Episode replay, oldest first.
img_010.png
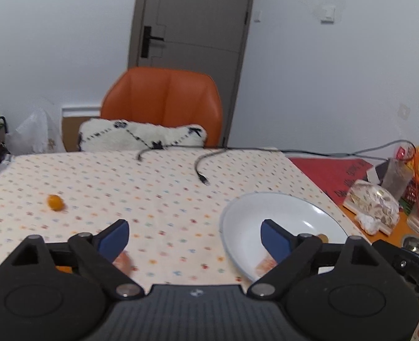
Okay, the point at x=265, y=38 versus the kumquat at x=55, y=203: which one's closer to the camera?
the kumquat at x=55, y=203
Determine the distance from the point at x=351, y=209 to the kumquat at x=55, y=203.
57.0 cm
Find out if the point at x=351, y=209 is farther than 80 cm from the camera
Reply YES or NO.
NO
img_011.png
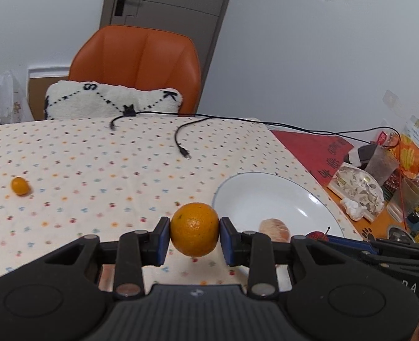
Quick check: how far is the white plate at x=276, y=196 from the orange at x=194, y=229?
24.4 cm
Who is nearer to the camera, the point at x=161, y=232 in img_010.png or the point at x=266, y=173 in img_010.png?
the point at x=161, y=232 in img_010.png
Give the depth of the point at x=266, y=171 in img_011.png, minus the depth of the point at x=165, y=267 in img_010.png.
18.1 cm
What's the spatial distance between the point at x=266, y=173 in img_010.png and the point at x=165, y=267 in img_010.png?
33.9 cm
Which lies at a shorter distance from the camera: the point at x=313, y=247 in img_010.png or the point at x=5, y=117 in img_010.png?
the point at x=313, y=247 in img_010.png
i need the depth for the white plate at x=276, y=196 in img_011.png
35.4 cm
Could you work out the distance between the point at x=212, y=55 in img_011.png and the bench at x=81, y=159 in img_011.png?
163.5 cm
